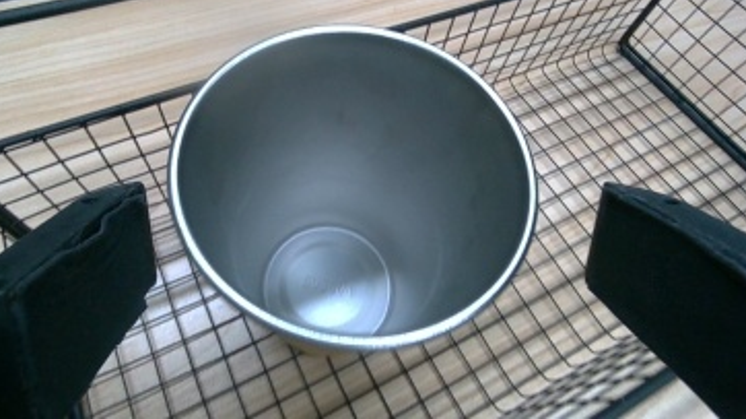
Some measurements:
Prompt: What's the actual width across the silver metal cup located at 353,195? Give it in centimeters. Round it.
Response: 8

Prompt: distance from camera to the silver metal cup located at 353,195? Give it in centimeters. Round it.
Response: 19

